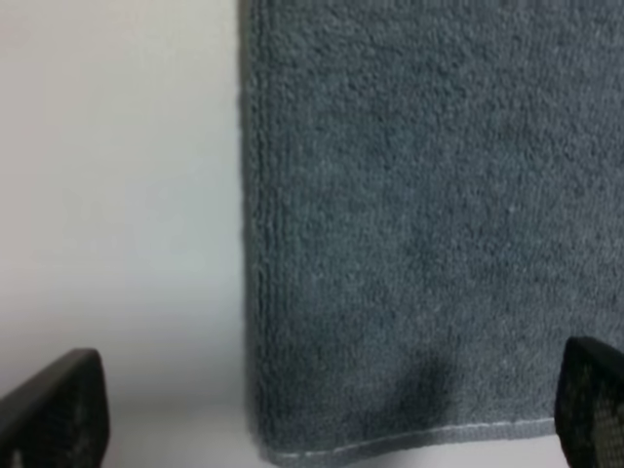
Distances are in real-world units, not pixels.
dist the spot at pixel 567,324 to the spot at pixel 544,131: 2.2 inches
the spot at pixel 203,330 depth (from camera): 5.8 inches
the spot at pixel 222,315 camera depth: 5.8 inches
